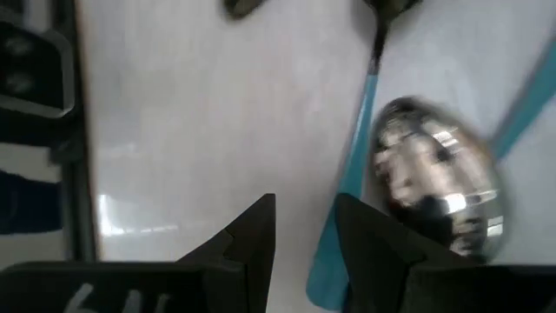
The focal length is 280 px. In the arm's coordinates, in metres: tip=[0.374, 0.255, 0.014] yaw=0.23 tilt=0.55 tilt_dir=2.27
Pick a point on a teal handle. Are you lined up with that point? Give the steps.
Teal handle: pixel (327, 281)
Going straight down, the gripper lands at: (315, 206)
Error right in the image ≈ 0.004 m
Error up in the image ≈ -0.031 m
Image right, in the arm's axes = (cos(yaw), sin(yaw)) = (cos(0.23), sin(0.23)) = (0.974, 0.228)
Image up, in the arm's axes = (-sin(yaw), cos(yaw)) = (-0.228, 0.974)
Move = error right × image right + error up × image up = 0.004 × (0.974, 0.228) + (-0.031) × (-0.228, 0.974) = (0.011, -0.029) m
Target = tip + move = (0.374, 0.255) + (0.011, -0.029) = (0.385, 0.226) m
Distance to move = √(0.011² + (-0.029)²) = 0.031 m
Lined up (within 0.02 m)? 0.031 ≥ 0.02, so no
